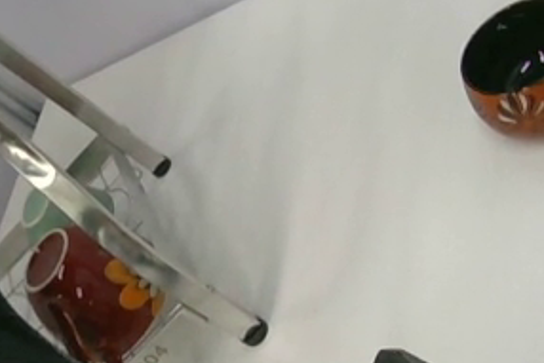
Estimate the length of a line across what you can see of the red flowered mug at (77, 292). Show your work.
True size: about 10.9 cm
Opposite edges: (31, 256), (139, 341)
Size in the image = sqrt((139 - 31)^2 + (341 - 256)^2) = 137 px
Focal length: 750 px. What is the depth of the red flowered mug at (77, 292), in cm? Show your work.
Distance = focal length * true size / size in the image = 750 * 10.9 / 137 = 59.7 cm
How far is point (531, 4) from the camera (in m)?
0.459
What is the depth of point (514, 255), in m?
0.453
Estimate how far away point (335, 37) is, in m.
0.673
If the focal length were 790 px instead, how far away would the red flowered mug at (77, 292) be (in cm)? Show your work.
Distance = focal length * true size / size in the image = 790 * 10.9 / 137 = 62.9 cm
